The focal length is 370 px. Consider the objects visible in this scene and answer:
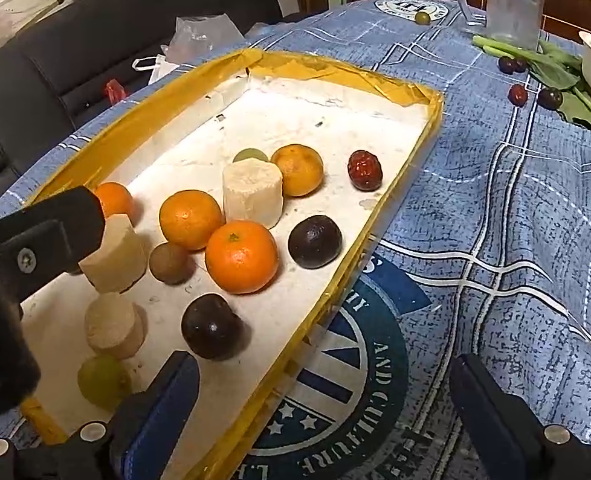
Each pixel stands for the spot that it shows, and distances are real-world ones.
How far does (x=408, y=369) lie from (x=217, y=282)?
3.74 inches

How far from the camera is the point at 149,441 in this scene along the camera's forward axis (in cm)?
7.1

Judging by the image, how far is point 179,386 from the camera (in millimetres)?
92

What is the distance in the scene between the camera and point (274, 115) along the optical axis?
0.294 meters

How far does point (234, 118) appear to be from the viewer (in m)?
0.296

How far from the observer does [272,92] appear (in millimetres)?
309

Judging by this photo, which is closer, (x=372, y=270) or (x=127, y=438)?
(x=127, y=438)

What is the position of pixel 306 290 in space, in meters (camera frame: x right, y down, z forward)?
(0.005, 0.024, 0.178)

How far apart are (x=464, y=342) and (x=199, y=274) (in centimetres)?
13.5

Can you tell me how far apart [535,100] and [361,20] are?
0.292 m

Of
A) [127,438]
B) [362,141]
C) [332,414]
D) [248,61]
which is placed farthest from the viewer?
[248,61]

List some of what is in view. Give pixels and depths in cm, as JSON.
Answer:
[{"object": "round printed emblem", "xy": [347, 401], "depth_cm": 14.1}]

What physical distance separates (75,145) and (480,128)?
35.5cm

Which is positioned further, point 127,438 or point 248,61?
point 248,61

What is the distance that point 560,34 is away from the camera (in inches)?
28.86

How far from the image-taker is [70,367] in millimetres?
159

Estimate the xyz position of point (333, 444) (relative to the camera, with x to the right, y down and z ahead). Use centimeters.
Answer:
(1.4, 8.0, 12.9)

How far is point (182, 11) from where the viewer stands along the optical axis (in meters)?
0.961
